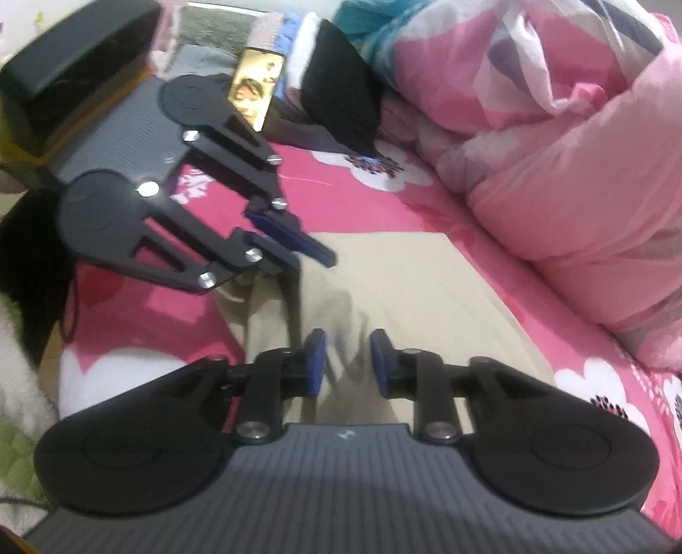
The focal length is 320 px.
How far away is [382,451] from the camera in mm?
49

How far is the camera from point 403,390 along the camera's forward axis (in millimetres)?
96

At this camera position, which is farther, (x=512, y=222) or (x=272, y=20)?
(x=272, y=20)

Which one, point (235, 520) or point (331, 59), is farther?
point (331, 59)

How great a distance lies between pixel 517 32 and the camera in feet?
0.950

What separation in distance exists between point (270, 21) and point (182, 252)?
0.656m

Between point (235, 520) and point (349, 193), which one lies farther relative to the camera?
point (349, 193)

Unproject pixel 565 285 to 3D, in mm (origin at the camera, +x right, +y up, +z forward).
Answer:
(349, -31, 419)

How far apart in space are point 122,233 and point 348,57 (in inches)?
26.45

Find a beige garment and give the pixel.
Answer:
[408,290]

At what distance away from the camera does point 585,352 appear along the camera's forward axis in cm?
35.8

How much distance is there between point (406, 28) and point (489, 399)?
0.708 metres

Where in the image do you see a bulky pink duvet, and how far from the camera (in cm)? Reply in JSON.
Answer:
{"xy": [576, 191], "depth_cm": 31.2}

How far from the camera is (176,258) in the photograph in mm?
126

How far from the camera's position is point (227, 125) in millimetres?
160

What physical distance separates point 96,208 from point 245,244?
7.6 cm

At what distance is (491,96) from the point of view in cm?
37.5

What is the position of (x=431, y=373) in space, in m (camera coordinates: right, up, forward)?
(0.024, -0.031, 0.085)

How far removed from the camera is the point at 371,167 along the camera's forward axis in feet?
1.877
